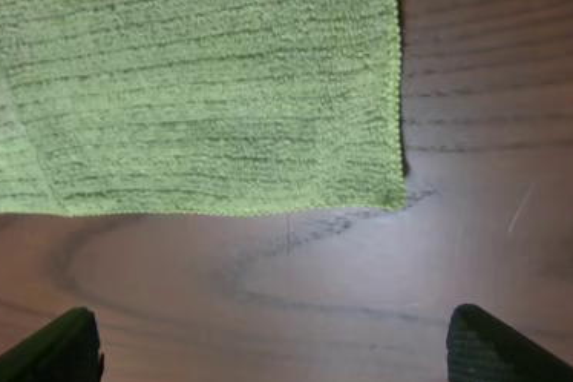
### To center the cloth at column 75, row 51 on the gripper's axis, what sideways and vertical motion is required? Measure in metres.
Left 0.072 metres, then up 0.032 metres

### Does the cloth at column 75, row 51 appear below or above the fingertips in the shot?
Above

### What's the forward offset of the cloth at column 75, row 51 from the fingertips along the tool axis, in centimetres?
11.4 centimetres

